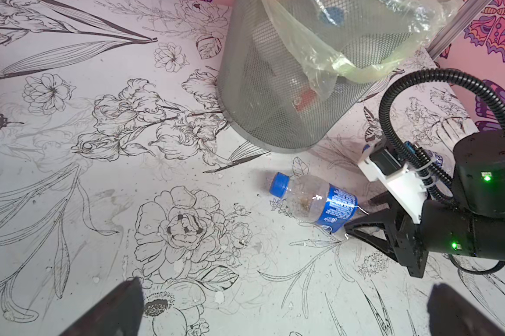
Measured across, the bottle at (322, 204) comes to 6 cm.
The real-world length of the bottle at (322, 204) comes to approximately 12 cm.
